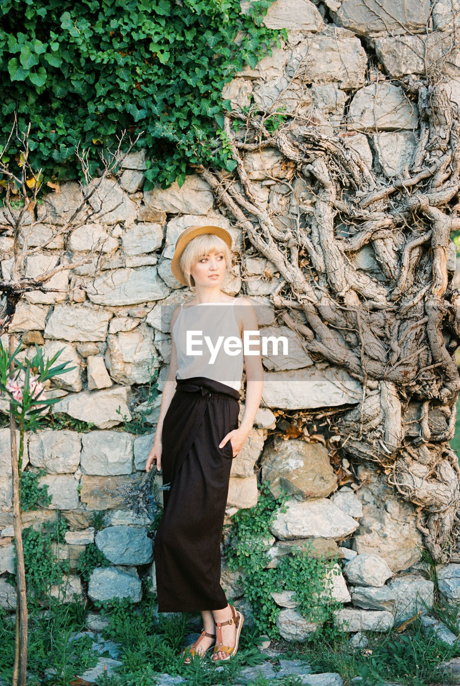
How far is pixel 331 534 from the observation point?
2.96m

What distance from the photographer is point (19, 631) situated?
220cm

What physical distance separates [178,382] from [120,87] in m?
1.77

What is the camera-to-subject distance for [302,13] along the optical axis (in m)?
3.07

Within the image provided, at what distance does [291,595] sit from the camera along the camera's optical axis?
2842 millimetres

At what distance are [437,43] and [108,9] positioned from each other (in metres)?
2.02

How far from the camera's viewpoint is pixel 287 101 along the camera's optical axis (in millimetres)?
3094

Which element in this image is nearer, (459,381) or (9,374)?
(9,374)

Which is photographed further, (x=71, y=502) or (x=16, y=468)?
(x=71, y=502)

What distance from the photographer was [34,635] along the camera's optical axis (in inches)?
106

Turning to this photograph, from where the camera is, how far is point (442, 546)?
3076mm

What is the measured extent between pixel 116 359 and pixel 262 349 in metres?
0.93

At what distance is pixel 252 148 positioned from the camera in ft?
10.1

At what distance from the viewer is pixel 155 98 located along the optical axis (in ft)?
9.50

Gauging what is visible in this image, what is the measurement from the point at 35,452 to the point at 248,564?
1.49 metres

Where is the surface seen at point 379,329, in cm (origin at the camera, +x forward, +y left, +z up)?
(305, -94, 9)

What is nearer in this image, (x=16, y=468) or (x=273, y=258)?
(x=16, y=468)

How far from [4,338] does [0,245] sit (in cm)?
61

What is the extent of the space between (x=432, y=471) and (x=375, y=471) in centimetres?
35

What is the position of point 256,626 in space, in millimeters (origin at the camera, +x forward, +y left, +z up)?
(2902, -158, -1695)

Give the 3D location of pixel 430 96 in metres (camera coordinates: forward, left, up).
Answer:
(3.02, -1.24, 1.53)
